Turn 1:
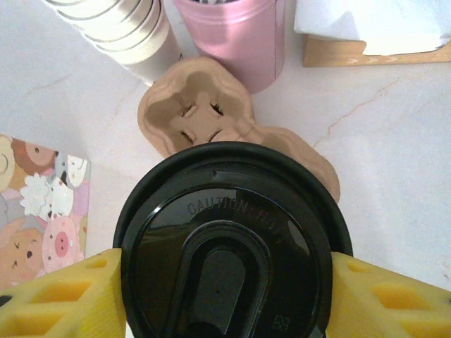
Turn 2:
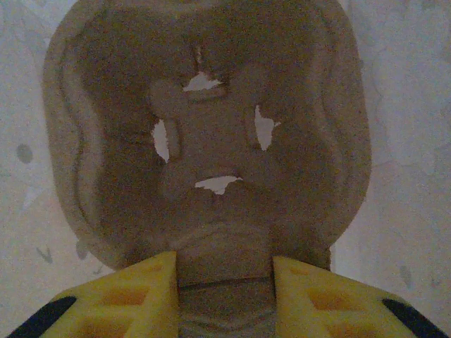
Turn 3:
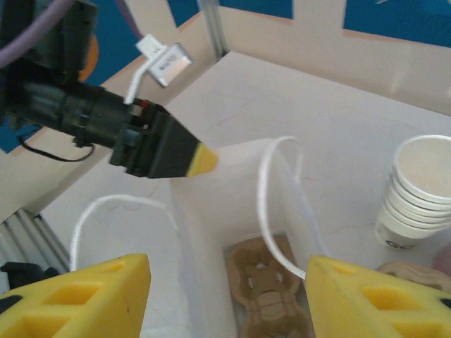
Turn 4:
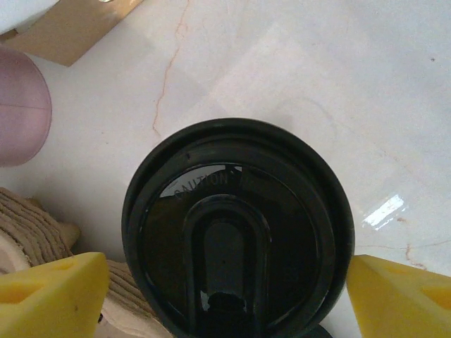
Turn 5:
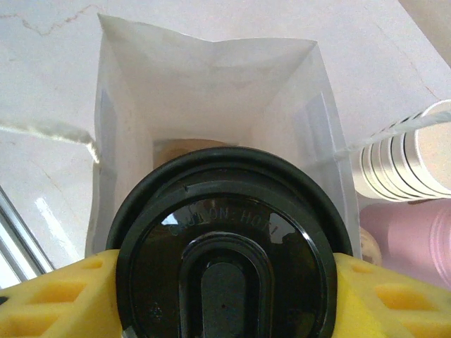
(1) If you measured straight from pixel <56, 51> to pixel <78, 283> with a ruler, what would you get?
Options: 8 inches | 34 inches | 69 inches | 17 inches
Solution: 17 inches
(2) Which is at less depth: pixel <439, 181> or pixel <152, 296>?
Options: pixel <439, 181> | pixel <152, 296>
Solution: pixel <152, 296>
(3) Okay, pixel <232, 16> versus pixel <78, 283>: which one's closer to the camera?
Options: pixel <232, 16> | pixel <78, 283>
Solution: pixel <78, 283>
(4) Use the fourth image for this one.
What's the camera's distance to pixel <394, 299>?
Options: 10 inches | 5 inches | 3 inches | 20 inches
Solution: 3 inches
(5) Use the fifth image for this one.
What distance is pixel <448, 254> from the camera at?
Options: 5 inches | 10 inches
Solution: 10 inches
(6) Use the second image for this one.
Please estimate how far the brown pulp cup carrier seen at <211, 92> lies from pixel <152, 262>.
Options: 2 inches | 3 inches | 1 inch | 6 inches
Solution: 3 inches
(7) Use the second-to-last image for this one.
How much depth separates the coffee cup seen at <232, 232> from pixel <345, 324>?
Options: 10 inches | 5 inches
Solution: 5 inches
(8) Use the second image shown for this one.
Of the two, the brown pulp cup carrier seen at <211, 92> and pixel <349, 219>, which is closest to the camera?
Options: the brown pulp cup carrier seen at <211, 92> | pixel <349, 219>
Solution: pixel <349, 219>
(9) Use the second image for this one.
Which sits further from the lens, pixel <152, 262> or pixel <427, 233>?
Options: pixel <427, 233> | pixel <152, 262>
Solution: pixel <427, 233>
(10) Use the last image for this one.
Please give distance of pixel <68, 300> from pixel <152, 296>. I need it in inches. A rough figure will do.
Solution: 1 inch.
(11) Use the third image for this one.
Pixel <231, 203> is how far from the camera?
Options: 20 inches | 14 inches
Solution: 14 inches
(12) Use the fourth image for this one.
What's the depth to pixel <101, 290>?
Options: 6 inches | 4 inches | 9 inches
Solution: 4 inches
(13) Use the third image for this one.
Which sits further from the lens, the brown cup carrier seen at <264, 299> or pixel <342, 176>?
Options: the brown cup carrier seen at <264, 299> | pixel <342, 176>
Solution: pixel <342, 176>
